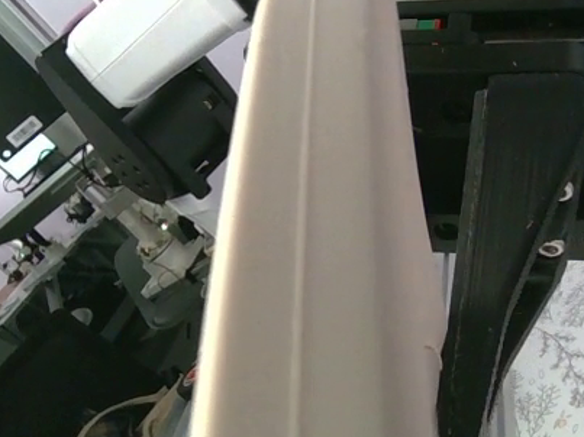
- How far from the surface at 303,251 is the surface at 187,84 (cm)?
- ~40.4 centimeters
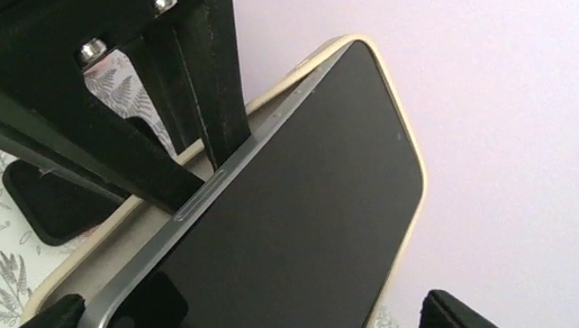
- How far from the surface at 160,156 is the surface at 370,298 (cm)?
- ~8.6 centimeters
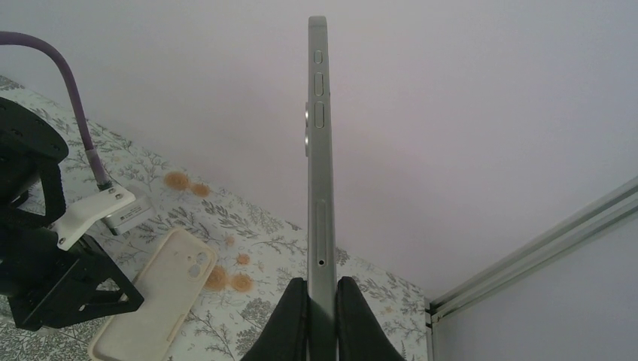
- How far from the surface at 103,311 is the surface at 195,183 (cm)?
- ~27.2 centimeters
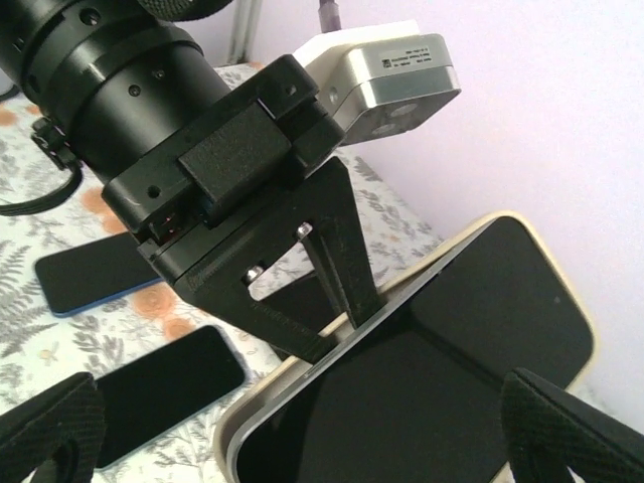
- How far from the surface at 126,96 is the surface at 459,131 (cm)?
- ~49.3 centimeters
